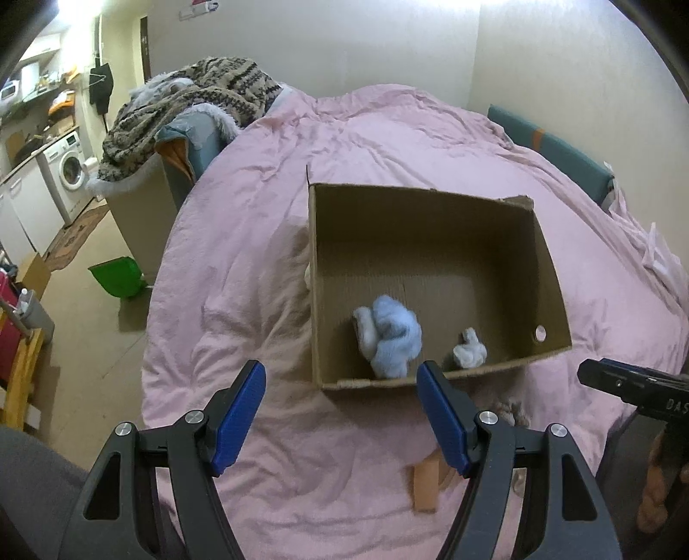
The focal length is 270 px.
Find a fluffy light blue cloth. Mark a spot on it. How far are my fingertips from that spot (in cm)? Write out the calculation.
Where the fingertips would meet: at (340, 362), depth ≈ 13.1 cm
Fluffy light blue cloth: at (389, 338), depth ≈ 23.4 cm
Ahead = object depth − fingertip depth = 23.4 − 13.1 = 10.3 cm
Right of the fingertips ≈ 4.4 cm
Down from the fingertips ≈ 0.6 cm
Straight-line distance = √(ahead² + right² + down²) = √(10.3² + 4.4² + 0.6²) = 11.2 cm
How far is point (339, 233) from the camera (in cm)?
31.7
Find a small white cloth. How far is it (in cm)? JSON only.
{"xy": [470, 353], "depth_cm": 25.6}
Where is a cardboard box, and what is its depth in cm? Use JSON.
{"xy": [413, 216], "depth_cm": 28.9}
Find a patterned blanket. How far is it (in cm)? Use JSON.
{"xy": [189, 107], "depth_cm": 42.4}
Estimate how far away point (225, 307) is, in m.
0.31
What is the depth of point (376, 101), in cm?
114.7
